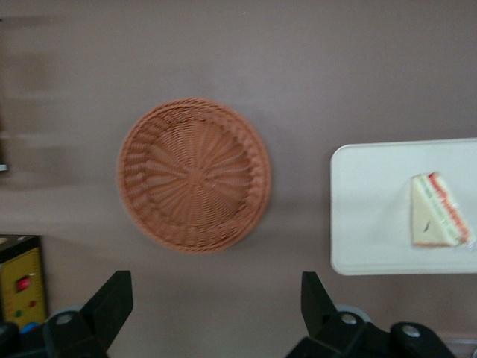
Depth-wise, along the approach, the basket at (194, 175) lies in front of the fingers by 42.5 centimeters.
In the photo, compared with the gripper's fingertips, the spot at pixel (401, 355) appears lower.
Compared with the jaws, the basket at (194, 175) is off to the left.
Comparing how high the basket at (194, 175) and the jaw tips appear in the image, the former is higher.
